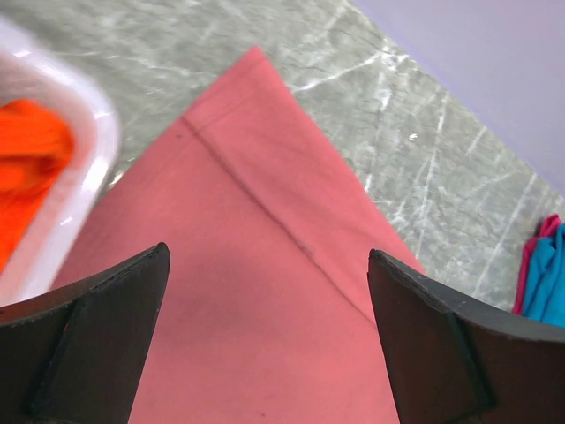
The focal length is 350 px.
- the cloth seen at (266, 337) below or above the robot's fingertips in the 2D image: below
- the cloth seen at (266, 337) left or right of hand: left
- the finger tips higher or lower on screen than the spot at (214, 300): higher
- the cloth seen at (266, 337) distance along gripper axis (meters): 0.05
